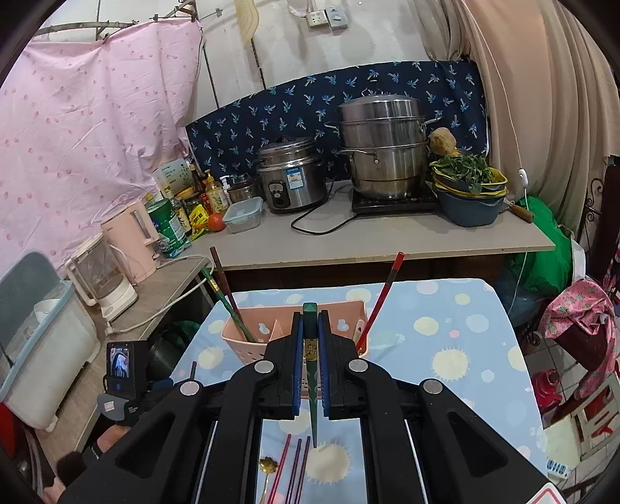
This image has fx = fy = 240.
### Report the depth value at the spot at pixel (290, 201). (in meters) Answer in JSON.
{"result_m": 0.847}

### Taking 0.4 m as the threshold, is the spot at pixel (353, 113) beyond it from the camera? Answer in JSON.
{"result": true}

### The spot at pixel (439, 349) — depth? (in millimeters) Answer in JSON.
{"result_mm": 343}

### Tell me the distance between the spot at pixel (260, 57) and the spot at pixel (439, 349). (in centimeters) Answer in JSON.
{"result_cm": 134.3}

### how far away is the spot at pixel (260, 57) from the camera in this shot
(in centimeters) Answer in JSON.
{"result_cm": 84.8}

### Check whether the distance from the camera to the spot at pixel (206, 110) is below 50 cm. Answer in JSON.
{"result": false}

